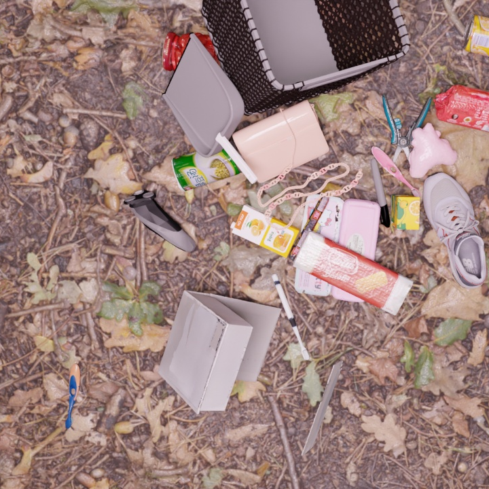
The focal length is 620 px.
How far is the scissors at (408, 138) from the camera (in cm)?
120.1
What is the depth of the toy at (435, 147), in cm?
118.7
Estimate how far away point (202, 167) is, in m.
1.150
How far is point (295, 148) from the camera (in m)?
1.067
